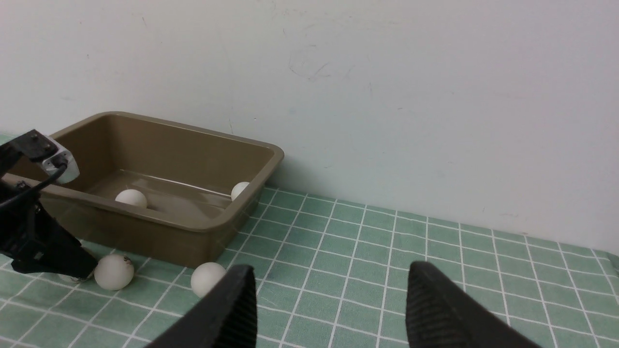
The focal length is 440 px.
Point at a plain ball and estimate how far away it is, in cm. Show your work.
Pixel: (209, 272)
Edge pixels: (192, 289), (218, 264)
Size in pixels = sqrt((218 - 192)**2 + (289 - 264)**2) = 36 px
Actual size ~ 3.8 cm
Distance from the camera = focal length * actual size / size in pixels = 440 * 3.8 / 36 = 46.4 cm
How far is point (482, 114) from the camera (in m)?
0.589
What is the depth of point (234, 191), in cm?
64.4
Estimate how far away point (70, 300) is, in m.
0.473
